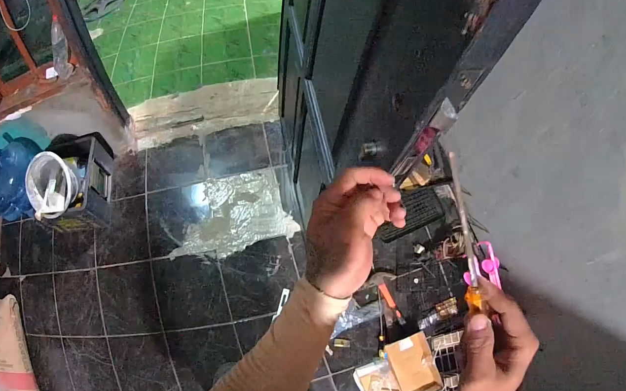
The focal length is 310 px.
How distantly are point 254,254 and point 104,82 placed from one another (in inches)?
38.75

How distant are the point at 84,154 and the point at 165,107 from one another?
2.952 ft

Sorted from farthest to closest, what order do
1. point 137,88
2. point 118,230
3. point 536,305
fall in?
1. point 137,88
2. point 118,230
3. point 536,305

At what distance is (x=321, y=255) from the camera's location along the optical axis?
0.257 meters

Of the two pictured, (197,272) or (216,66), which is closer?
(197,272)

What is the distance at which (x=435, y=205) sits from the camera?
53.73 inches

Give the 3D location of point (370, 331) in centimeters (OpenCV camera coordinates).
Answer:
(21.6, 55.2, 111.9)

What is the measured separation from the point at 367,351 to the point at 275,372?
38.51 inches

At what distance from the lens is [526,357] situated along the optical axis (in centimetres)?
18.6

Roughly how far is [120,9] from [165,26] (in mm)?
649

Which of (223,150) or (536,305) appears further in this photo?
(223,150)

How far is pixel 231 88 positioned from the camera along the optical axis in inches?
59.41

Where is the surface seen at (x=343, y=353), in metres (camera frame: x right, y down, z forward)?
(0.104, 0.630, 1.090)

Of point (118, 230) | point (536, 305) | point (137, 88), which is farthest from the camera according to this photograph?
point (137, 88)

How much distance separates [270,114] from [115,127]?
31.41 inches

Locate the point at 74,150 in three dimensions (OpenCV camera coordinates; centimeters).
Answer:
(-186.1, -28.4, 179.5)

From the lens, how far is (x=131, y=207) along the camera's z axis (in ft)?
4.076

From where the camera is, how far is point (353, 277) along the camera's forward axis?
26.5 cm

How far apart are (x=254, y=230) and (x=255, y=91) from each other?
0.745 m

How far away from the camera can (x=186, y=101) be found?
1456 millimetres

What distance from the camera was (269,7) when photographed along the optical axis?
1.807 meters

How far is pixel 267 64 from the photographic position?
1636 millimetres

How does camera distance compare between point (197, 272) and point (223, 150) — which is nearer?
point (197, 272)
